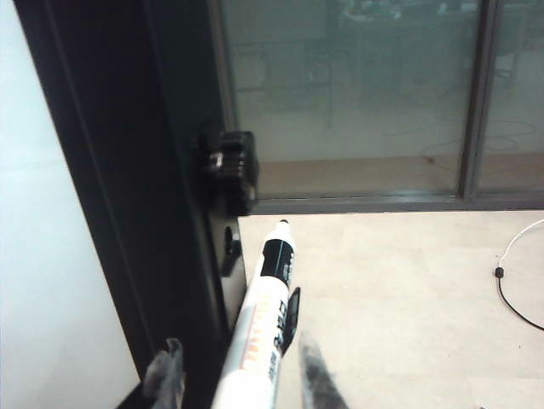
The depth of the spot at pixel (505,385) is 102.2 cm.
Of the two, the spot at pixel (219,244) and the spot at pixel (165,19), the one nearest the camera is the spot at pixel (165,19).
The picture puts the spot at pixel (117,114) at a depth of 8.0 cm.
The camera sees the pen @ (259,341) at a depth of 10.7 cm.
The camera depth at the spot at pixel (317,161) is 182.8 cm.
